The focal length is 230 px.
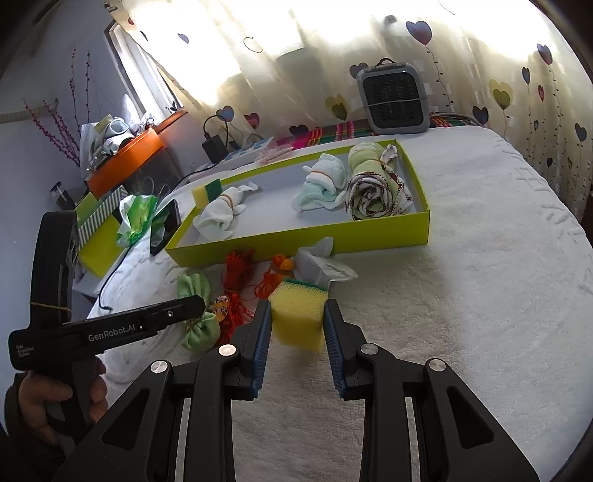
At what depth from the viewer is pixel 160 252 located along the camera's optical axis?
333 millimetres

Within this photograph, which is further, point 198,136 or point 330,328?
point 198,136

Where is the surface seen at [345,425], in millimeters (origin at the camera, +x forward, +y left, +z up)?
(99, -29, -100)

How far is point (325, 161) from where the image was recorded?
240 millimetres

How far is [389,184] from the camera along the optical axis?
17.4cm

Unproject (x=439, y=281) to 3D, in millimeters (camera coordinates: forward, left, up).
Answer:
(138, -103, -23)

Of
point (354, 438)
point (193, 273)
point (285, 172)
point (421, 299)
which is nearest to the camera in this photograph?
point (354, 438)

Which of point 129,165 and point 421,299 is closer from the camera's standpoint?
point 421,299

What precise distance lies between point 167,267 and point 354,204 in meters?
0.263

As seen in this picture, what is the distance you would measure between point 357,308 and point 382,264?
42mm

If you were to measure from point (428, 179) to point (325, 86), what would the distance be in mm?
371

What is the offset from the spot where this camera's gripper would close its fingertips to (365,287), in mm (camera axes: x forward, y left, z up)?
(32, -51, 8)

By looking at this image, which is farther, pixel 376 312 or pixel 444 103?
pixel 444 103

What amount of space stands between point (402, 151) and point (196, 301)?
0.826 feet

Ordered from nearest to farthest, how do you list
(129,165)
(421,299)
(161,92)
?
(421,299)
(129,165)
(161,92)

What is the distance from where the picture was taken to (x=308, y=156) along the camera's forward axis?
283 mm

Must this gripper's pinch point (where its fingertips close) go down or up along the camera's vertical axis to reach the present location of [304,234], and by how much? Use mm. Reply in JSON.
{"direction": "up", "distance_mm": 48}

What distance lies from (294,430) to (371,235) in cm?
14.6

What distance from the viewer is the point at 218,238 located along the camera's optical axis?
0.263 meters

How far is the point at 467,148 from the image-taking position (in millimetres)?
225

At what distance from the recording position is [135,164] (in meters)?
0.484

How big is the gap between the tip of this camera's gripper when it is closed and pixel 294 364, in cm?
4.2

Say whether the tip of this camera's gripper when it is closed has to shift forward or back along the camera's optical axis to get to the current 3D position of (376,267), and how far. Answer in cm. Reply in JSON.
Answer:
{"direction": "forward", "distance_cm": 4.0}

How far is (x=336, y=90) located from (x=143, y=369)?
604mm

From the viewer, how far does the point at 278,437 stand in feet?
0.341

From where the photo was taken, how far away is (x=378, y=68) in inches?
10.83

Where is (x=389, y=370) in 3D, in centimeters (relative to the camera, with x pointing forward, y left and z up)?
(6.3, -3.1, -4.0)
